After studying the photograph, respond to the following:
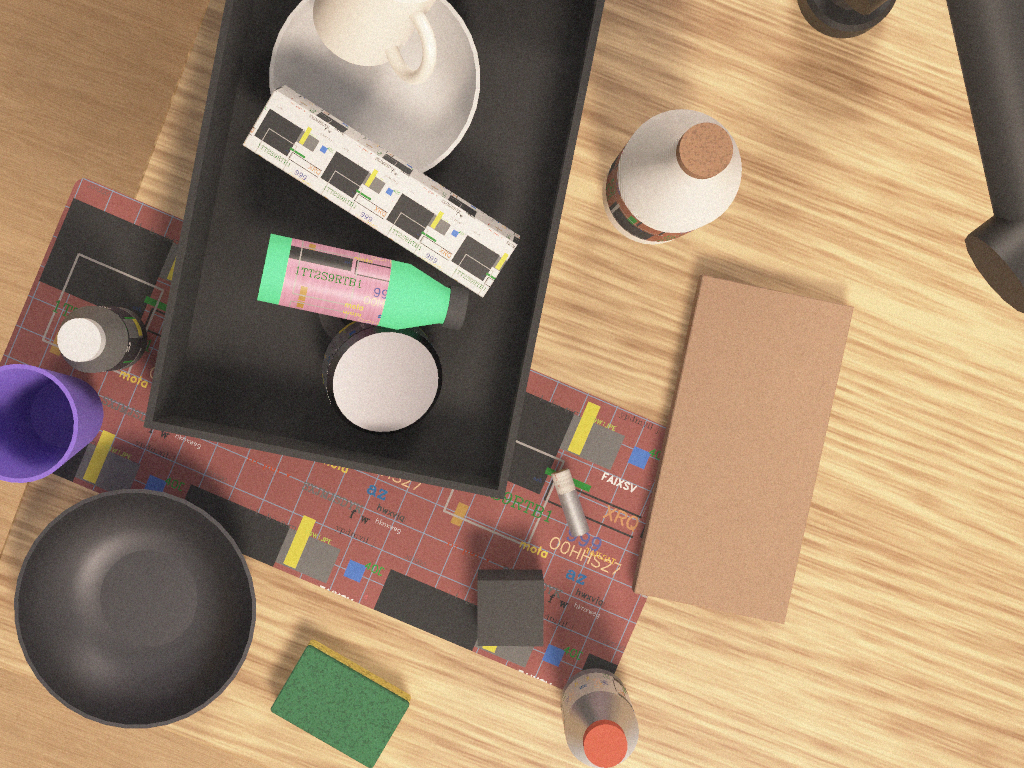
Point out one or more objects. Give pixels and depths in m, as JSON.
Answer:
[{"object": "bowl", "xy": [135, 608], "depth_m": 1.166}, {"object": "bottle", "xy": [598, 718], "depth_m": 1.071}]

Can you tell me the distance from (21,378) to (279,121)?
26.1 centimetres

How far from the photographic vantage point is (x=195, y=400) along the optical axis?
45.71 inches

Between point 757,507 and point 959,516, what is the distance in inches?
6.29

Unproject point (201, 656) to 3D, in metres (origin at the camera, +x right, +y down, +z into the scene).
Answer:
(-0.233, 0.205, 1.159)

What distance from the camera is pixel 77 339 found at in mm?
1060

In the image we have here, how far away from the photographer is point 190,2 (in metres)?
1.995

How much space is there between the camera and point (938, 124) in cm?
116.0

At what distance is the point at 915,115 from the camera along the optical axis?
3.806 ft

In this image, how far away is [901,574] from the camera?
3.852 ft

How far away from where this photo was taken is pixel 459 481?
43.32 inches

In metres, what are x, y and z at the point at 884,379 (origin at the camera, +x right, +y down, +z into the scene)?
(0.282, -0.003, 1.168)

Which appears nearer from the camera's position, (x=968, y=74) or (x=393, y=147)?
(x=968, y=74)

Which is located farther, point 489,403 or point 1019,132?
point 489,403

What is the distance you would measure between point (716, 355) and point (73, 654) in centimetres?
52.9

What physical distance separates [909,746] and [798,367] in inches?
12.04

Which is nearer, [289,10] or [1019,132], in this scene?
[1019,132]

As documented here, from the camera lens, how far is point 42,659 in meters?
1.133
